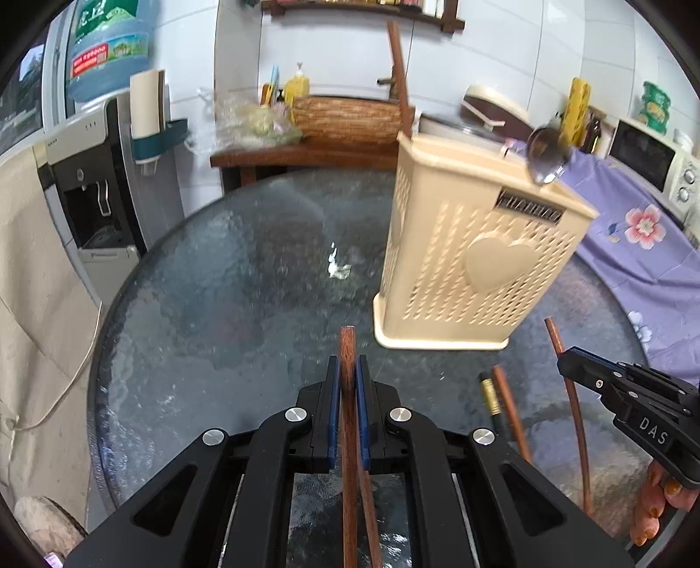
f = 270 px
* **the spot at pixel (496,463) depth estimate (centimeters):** 5
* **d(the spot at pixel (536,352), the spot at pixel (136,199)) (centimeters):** 86
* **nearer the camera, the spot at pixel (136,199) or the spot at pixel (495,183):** spot at pixel (495,183)
